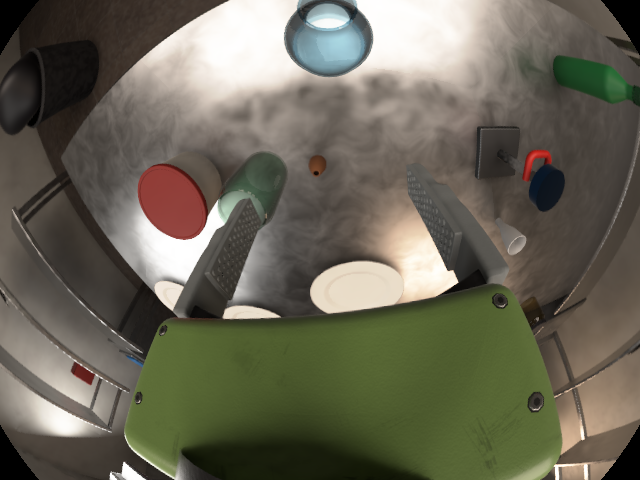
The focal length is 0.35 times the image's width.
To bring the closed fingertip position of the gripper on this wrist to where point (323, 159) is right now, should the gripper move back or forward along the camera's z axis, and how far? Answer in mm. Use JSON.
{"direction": "forward", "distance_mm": 188}

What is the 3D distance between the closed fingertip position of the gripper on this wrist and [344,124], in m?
0.218

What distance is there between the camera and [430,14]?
0.561ft

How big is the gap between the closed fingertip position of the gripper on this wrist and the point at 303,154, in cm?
22.5

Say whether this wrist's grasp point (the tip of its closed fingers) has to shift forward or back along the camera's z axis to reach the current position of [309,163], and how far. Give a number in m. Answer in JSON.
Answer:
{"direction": "forward", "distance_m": 0.188}

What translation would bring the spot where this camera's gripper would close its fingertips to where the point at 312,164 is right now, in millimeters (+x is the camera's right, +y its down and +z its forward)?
(-17, -83, 177)

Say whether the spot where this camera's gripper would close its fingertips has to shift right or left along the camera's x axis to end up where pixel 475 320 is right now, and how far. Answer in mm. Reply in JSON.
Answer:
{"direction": "right", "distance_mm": 27}

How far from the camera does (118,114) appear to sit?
0.263 metres

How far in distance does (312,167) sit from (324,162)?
25 mm

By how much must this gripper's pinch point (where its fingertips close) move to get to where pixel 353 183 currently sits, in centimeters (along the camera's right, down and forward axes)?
(5.2, -6.6, 22.5)

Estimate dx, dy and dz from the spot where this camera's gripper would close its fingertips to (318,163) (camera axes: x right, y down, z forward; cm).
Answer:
(-0.8, -8.4, 17.5)

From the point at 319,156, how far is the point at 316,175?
39 mm

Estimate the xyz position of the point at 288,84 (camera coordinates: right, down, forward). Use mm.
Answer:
(-46, -225, 265)

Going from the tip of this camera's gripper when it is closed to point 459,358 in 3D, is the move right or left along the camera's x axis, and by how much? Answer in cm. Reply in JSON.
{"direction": "right", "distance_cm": 2.1}

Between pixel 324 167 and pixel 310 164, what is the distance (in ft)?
0.072

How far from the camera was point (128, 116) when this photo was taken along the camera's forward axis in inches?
10.64

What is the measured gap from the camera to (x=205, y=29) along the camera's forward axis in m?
0.195

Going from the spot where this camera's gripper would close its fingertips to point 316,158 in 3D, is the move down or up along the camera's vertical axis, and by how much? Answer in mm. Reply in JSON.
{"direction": "up", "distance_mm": 95}

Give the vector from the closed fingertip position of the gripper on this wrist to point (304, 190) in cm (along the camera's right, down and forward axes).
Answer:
(-3.2, -5.6, 23.8)

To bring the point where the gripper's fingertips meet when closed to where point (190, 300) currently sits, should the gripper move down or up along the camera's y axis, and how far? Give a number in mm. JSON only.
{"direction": "down", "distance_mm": 56}
